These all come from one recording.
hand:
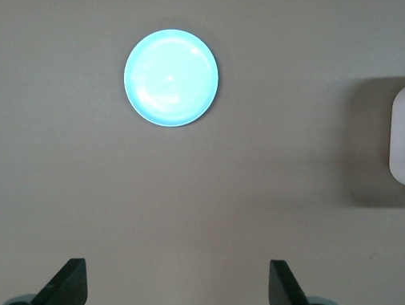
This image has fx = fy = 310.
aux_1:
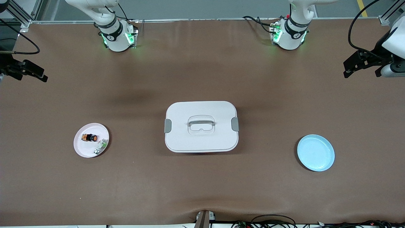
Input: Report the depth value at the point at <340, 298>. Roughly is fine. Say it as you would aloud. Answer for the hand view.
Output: six hundred fifty-three millimetres
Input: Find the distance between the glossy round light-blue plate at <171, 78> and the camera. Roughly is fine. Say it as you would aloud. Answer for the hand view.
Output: six hundred twenty-one millimetres
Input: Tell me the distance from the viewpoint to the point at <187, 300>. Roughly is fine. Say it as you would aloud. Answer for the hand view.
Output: six hundred sixty-nine millimetres
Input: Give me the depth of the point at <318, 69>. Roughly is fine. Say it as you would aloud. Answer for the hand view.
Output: six hundred eleven millimetres
